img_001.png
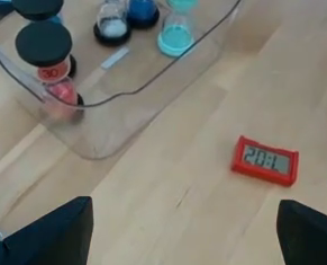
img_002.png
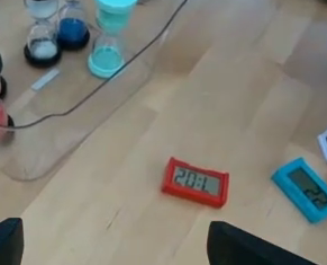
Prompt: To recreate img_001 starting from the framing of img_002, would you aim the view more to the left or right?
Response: Left.

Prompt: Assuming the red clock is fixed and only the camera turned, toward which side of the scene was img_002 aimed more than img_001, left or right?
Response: Right.

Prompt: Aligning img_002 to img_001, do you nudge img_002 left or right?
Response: Right.

